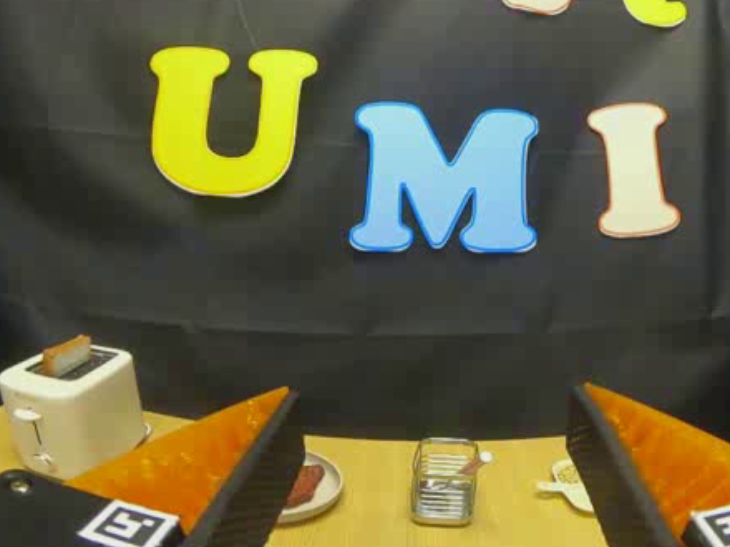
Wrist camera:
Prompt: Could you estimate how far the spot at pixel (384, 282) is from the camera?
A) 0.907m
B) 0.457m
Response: A) 0.907m

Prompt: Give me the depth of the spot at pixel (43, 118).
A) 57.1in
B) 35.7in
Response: B) 35.7in

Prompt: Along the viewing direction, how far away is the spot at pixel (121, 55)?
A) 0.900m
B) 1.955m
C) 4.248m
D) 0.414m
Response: A) 0.900m

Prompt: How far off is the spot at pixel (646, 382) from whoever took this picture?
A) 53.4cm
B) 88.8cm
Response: B) 88.8cm

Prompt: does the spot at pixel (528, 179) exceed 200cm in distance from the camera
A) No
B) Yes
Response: A) No

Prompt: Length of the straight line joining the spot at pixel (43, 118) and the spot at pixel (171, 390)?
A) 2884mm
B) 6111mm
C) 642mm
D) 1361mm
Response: C) 642mm

